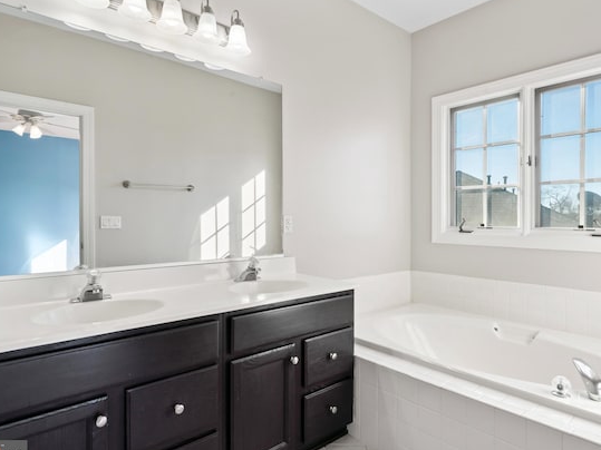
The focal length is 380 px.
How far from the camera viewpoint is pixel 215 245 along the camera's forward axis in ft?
6.53

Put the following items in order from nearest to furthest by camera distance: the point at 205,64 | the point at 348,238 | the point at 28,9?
the point at 28,9 → the point at 205,64 → the point at 348,238

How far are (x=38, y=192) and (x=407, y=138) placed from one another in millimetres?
2518

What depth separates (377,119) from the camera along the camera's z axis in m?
2.81

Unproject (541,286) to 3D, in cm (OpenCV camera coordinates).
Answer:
(153, 39, 240)

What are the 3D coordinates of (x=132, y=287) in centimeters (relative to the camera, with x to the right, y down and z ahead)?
(-74, 28, 171)

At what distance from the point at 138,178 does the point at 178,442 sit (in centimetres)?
110

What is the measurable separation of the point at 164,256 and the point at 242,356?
2.06ft

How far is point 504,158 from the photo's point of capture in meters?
2.66

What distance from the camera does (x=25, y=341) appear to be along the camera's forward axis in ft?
3.45

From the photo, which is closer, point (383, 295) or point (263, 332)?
point (263, 332)

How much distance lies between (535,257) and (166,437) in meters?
2.32

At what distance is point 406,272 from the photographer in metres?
3.06

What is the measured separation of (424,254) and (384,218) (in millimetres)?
480

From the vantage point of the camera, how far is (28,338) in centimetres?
106

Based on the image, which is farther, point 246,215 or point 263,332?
point 246,215

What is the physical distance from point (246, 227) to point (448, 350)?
1.57m

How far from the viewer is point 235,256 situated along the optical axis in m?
2.07

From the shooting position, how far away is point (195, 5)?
188 cm

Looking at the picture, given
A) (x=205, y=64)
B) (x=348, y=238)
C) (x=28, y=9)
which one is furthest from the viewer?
(x=348, y=238)

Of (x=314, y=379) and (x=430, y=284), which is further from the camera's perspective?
(x=430, y=284)

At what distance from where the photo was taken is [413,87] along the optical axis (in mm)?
3089

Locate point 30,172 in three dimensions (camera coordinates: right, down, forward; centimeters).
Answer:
(-103, -20, 148)
